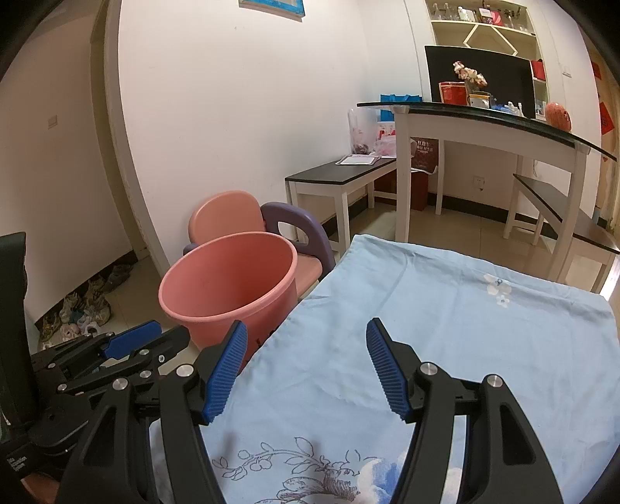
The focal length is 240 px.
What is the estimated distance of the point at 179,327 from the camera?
0.156 m

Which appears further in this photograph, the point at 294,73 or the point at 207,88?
the point at 294,73

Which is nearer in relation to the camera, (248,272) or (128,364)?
(128,364)

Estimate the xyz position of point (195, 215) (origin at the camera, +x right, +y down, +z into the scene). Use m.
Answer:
(-0.354, -0.150, 0.675)

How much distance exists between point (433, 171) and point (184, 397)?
5.998 ft

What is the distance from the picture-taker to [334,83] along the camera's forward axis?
112.7 cm

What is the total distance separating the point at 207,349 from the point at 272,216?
31.46 inches

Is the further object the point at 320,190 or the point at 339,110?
the point at 339,110

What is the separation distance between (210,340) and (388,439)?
233 millimetres

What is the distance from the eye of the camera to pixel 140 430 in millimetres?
54

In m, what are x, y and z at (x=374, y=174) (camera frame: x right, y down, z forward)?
(0.330, -0.450, 1.118)

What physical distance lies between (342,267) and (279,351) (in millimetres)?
162

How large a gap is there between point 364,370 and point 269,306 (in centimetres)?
13.3

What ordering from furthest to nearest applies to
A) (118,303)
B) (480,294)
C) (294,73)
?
(118,303), (294,73), (480,294)

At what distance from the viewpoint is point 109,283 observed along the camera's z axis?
1.269 m

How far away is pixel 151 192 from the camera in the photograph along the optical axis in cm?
61.0

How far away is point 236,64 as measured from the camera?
660 millimetres

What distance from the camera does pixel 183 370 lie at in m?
0.074

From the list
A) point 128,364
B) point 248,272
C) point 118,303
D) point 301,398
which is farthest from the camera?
point 118,303

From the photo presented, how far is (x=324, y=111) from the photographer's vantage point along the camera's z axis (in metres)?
1.144

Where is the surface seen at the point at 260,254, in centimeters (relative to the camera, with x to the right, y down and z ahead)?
(-8.6, -1.7, 42.4)

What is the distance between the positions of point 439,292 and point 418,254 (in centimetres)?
7.5

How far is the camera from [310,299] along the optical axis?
291mm
